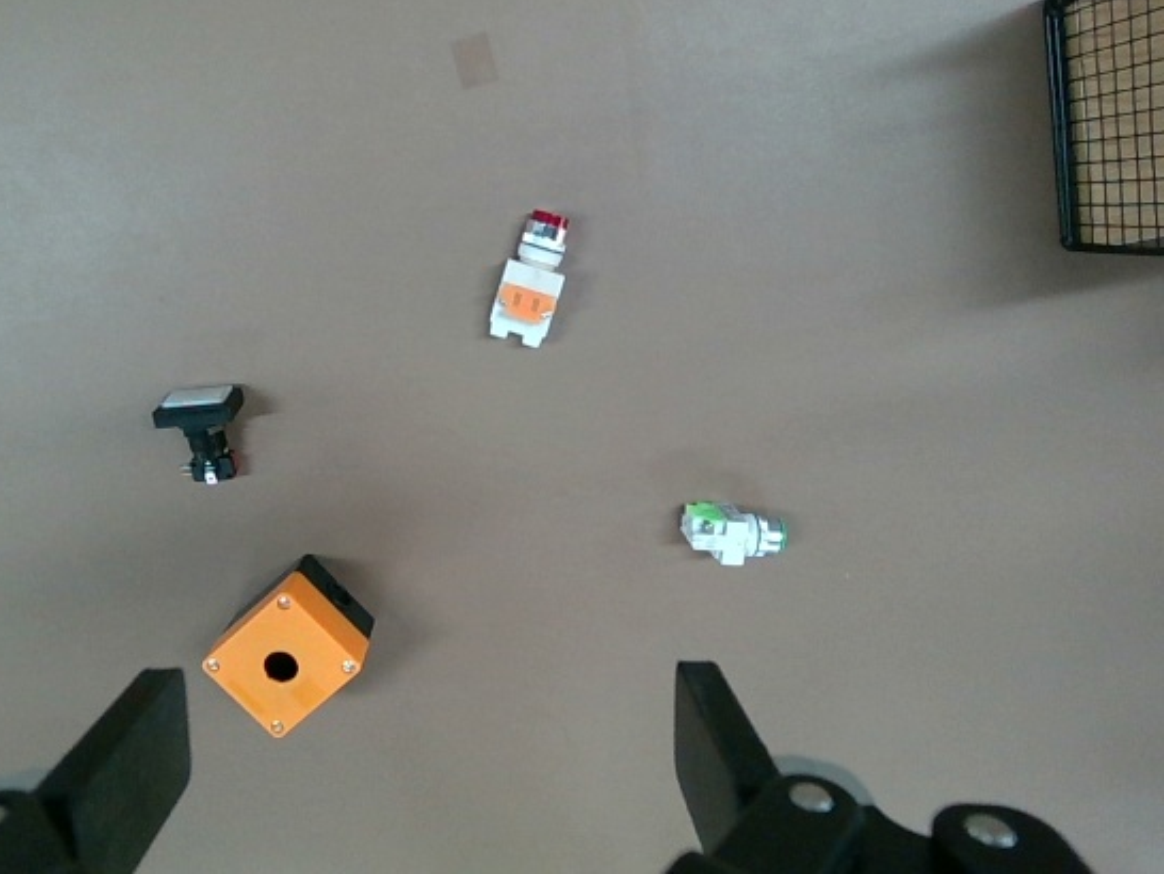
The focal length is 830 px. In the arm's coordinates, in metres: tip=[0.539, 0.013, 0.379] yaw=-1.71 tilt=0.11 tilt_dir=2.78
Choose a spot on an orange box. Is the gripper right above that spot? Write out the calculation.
Orange box: pixel (295, 649)
Where the gripper would land: (486, 352)
Gap right in the image ≈ -0.120 m
Gap up in the image ≈ -0.174 m
Image right, in the arm's axes = (cos(yaw), sin(yaw)) = (cos(-1.71), sin(-1.71)) = (-0.139, -0.990)
Image up, in the arm's axes = (-sin(yaw), cos(yaw)) = (0.990, -0.139)
Move = gap right · image right + gap up · image up = -0.120 · (-0.139, -0.990) + (-0.174) · (0.990, -0.139) = (-0.156, 0.143) m
New position = tip + move = (0.539, 0.013) + (-0.156, 0.143) = (0.383, 0.156) m
Length of the move = √((-0.156)² + 0.143²) = 0.212 m
Lined up (within 0.02 m)? 0.212 ≥ 0.02, so no
